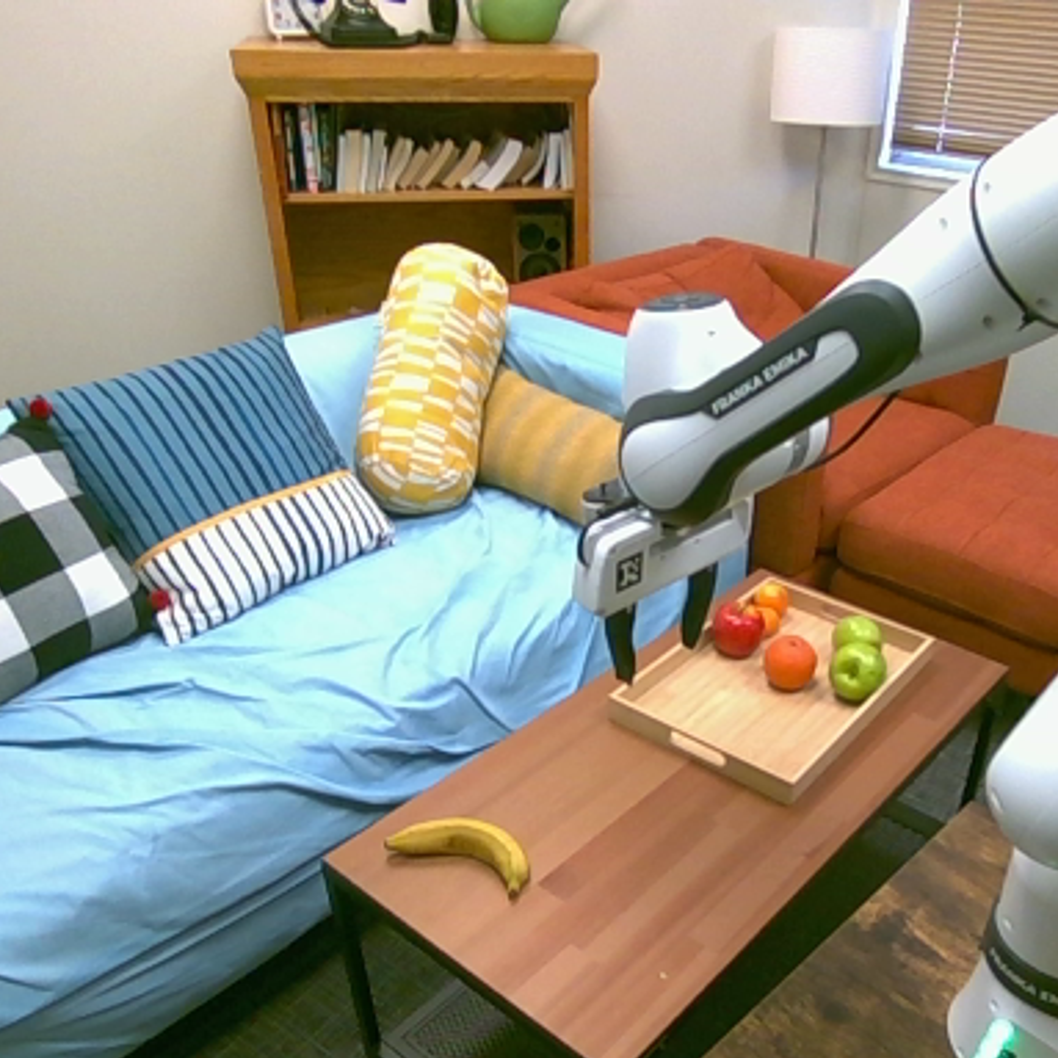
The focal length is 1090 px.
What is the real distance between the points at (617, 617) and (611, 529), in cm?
9.3
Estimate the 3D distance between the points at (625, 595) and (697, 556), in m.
0.091
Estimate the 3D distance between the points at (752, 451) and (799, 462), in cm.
12.1
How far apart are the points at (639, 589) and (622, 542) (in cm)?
5.9
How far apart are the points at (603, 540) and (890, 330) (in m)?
0.329
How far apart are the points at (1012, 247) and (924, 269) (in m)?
0.055
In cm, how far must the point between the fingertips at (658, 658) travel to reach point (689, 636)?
4.1
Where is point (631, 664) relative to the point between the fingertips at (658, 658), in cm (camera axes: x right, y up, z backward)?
-2.7, -0.5, 4.8
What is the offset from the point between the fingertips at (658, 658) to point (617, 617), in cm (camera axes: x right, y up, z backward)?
-3.9, 3.7, 8.2
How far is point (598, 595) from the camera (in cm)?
92.3
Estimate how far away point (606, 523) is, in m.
0.913
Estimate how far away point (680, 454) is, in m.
0.757
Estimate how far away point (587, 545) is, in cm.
90.6
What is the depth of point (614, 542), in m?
0.908
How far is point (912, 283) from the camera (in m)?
0.647
